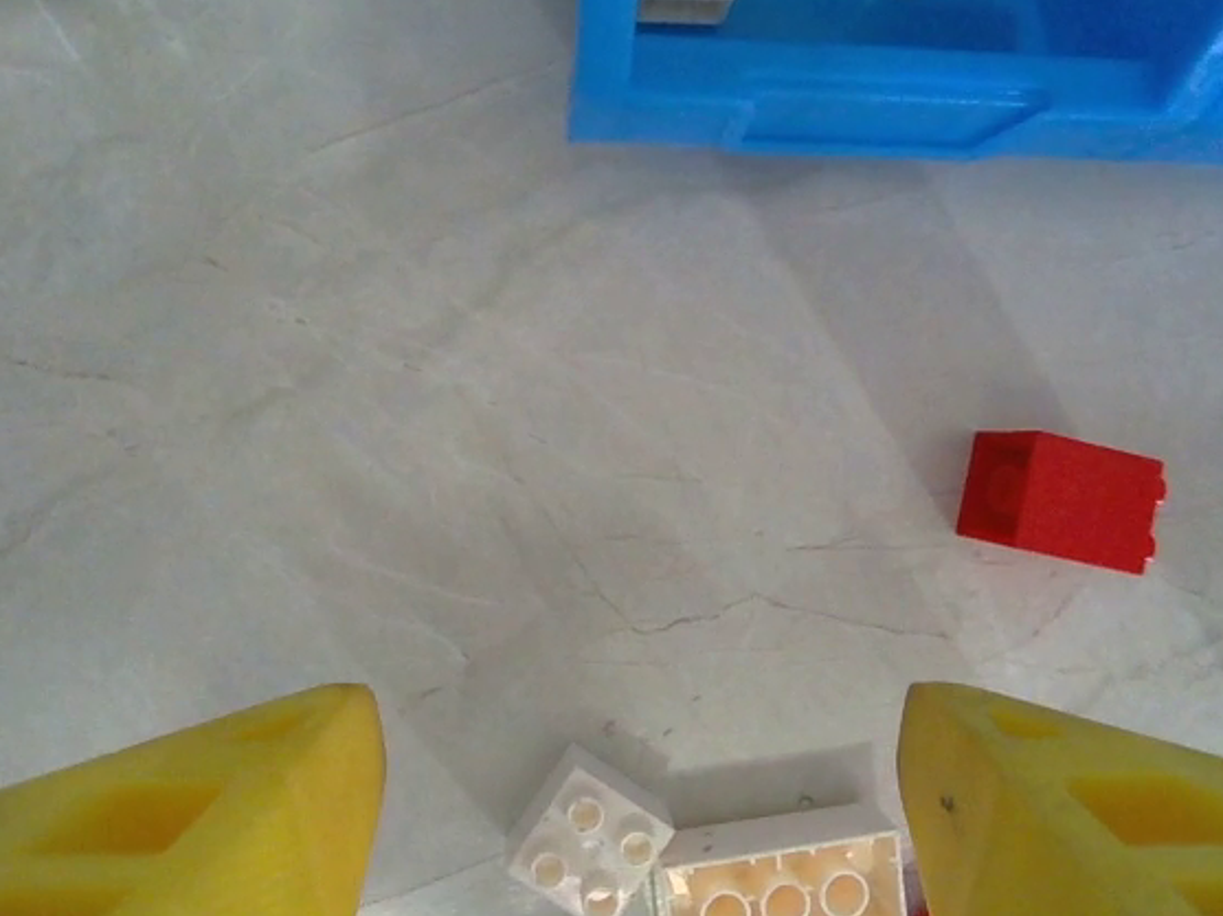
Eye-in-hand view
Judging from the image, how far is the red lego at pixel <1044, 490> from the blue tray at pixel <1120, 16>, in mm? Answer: 123 mm
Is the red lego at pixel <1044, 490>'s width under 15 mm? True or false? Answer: False
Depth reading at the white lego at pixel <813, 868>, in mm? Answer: 224 mm
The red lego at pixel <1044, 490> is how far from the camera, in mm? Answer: 225 mm
